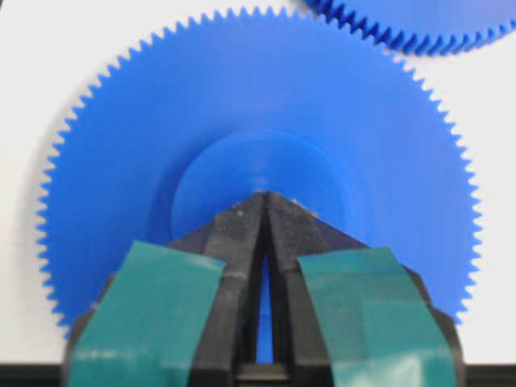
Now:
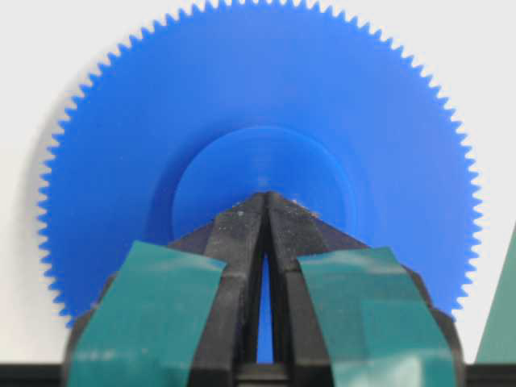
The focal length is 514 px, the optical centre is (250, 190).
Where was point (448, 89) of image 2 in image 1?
hidden
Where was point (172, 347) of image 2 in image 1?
on the gripper
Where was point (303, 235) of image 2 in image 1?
on the gripper
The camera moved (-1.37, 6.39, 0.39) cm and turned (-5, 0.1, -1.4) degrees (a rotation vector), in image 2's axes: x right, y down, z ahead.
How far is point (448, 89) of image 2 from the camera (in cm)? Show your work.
Same point in image 1: hidden, so can't triangulate
Depth by eye ≈ 17.9 cm
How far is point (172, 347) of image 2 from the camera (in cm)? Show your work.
Same point in image 1: it moves with the camera, so can't triangulate
Depth by eye ≈ 6.5 cm
